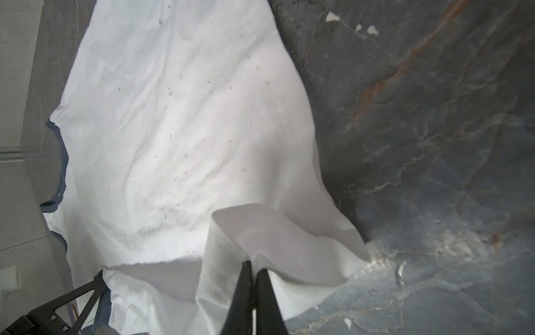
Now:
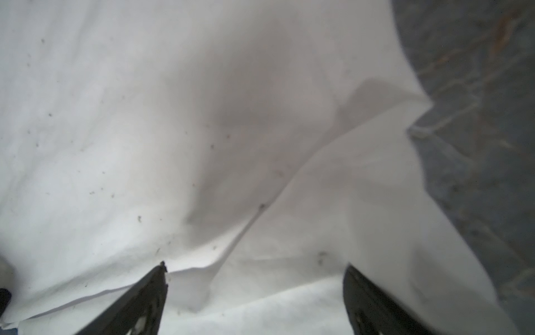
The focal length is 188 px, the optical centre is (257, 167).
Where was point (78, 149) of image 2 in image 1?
[188, 228]
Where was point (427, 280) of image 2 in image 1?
out of view
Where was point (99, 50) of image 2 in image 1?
[214, 184]
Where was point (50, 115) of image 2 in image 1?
[178, 205]
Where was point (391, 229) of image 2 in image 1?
out of view
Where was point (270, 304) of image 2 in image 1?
out of view
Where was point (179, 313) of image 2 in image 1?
out of view
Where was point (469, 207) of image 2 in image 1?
out of view
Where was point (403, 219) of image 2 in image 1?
out of view
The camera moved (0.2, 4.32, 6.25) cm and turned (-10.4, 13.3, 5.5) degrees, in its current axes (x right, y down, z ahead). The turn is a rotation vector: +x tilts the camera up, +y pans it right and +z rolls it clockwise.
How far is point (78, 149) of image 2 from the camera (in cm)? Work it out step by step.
Same point in image 1: (188, 228)
Lens distortion: small
Corrected for the turn = (188, 228) rotated by (10.4, -13.3, -5.5) degrees = (143, 206)
Disparity in x = 143 - 78 = 65 px
Pixels from centre = 143 - 257 = -114 px
Depth = (focal length · move right - pixels from centre · move ahead) / disparity = (188 · 0.2 - (-114) · 6.25) / 65 = (37.6 - (-712.5)) / 65 = 750.1 / 65 = 11.5 cm
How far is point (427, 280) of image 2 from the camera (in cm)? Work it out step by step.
Same point in image 1: out of view, so can't triangulate
Depth ≈ 8.7 cm
